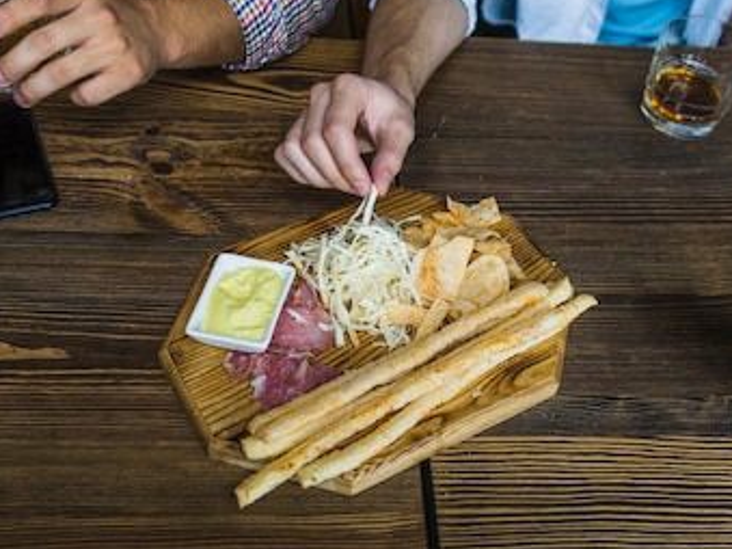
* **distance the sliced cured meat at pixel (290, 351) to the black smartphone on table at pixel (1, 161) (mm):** 296
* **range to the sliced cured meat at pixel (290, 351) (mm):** 929
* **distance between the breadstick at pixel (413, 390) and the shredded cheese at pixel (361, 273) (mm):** 107
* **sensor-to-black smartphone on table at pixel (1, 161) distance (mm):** 1016
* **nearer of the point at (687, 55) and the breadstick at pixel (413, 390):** breadstick at pixel (413, 390)
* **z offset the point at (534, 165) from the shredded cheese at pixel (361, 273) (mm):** 145
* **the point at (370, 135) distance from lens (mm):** 1051
